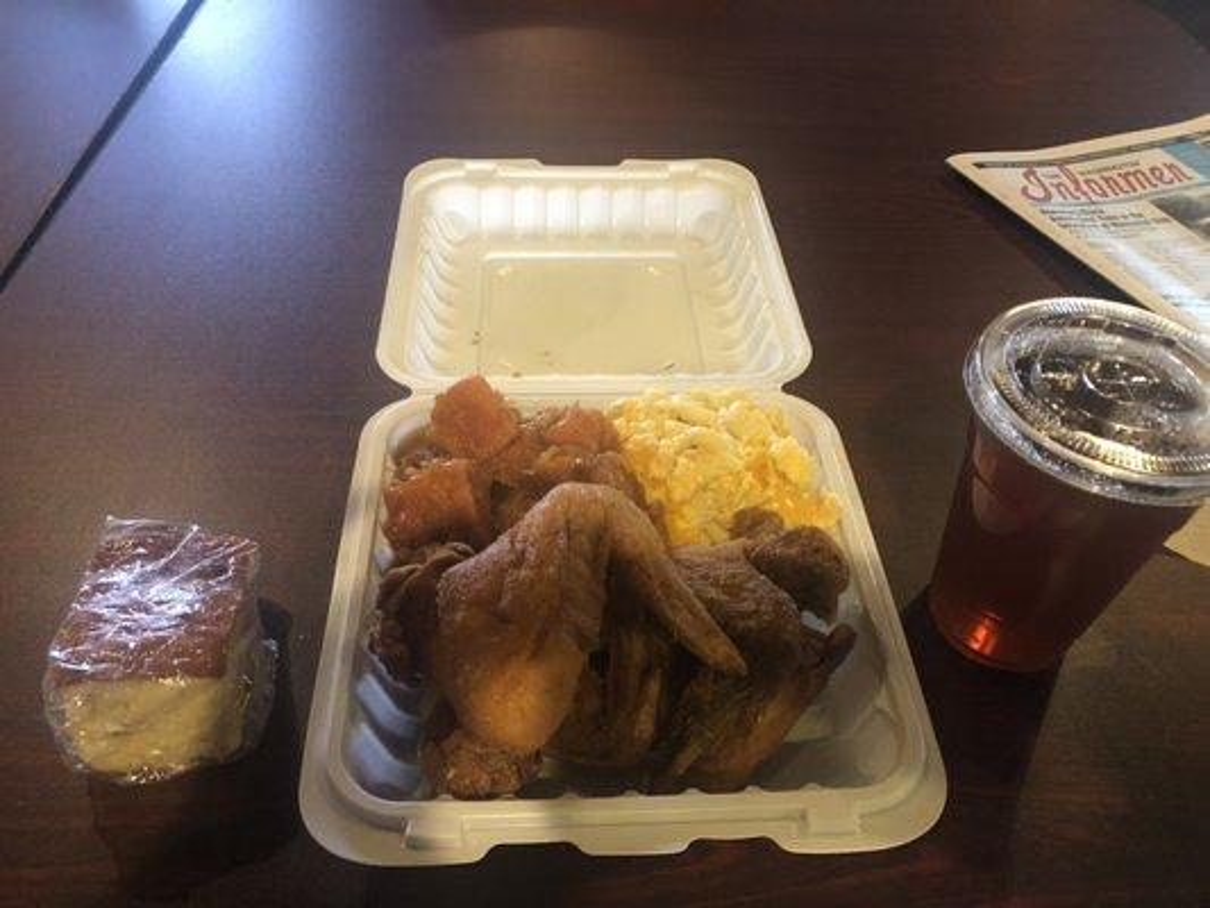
In real life, the clear plastic cup at (1065, 473) is about 12.7 centimetres long.
The width of the clear plastic lid on cup at (1099, 398) is 8.3 centimetres.
From the image, the width of the white foam takeout container is estimated at 26.1 centimetres.
The sweet potato chunk at (437, 507) is approximately 4.0 centimetres in width.
